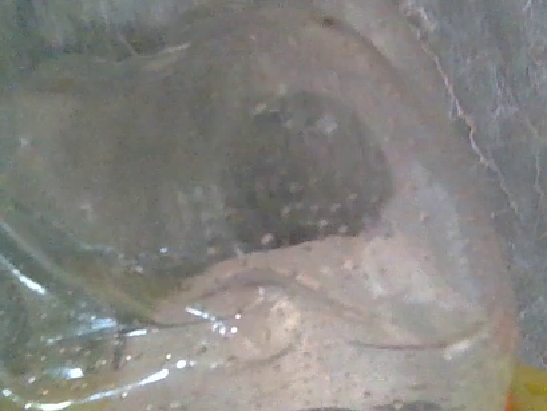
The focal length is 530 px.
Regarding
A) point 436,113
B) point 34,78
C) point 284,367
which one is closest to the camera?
point 284,367

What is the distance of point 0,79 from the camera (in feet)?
0.286

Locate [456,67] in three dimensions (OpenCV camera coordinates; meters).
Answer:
(0.039, -0.029, 0.108)

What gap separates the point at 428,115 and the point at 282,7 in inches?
1.48

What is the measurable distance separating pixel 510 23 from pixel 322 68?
46mm

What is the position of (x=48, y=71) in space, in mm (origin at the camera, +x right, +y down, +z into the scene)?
(-37, -22, 88)

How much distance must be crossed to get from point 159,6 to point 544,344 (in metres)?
0.120

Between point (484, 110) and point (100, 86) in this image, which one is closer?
point (100, 86)

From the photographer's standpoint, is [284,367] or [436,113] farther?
[436,113]

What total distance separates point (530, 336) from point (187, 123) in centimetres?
9.9

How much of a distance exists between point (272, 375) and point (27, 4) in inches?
2.74

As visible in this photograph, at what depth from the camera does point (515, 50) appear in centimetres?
11.1

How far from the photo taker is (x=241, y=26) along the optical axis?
94 millimetres

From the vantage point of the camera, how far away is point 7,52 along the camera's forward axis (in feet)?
0.284

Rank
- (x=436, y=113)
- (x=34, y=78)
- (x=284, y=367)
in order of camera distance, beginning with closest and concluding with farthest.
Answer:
(x=284, y=367) → (x=34, y=78) → (x=436, y=113)

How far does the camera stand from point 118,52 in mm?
91

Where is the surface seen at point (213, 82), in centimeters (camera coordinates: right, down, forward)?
(-1.0, -2.2, 9.3)

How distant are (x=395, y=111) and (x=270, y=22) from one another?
0.099 ft

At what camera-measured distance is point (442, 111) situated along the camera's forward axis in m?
0.109

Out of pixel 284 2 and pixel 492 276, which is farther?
pixel 492 276

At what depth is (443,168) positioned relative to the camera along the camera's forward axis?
0.110 m

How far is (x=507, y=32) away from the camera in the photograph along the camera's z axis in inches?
4.30

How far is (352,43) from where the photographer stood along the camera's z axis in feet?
0.328
